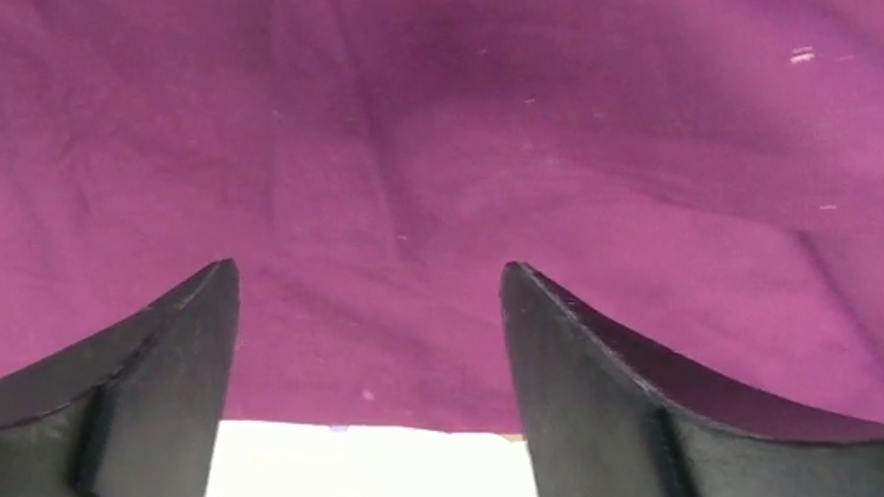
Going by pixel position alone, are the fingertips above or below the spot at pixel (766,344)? above
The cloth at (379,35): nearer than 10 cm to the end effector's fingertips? yes
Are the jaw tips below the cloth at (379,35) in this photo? yes
